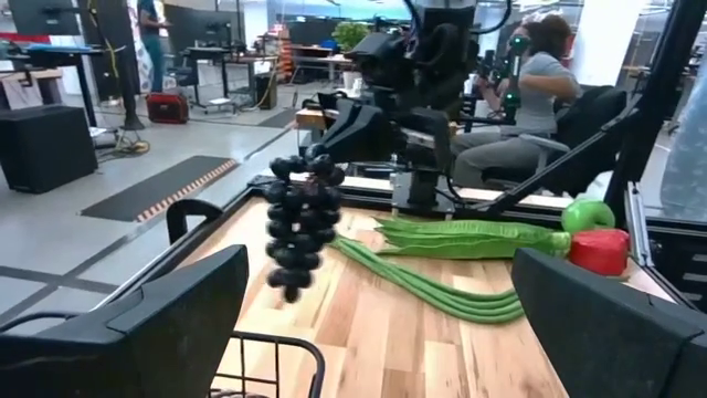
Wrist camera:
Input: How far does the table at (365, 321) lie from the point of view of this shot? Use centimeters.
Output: Approximately 44.3 cm.
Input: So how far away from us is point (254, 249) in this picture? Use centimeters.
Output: Approximately 58.1 cm.
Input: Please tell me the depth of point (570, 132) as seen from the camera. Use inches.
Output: Approximately 74.1 in.
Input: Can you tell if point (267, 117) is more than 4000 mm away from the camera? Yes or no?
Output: Yes.
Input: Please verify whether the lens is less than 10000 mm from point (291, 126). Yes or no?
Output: Yes.
